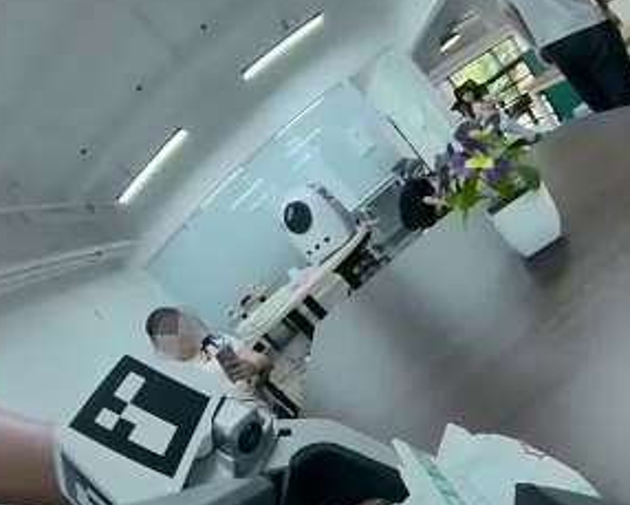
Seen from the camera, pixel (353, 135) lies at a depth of 5.32 m.
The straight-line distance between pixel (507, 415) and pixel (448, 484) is 0.08 m.
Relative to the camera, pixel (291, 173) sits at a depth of 5.47 m.
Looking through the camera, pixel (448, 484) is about 0.13 m away.
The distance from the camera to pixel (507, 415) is 0.18 m.
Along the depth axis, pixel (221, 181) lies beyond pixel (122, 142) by 0.92 m.
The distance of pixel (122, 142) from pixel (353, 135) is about 3.36 m.
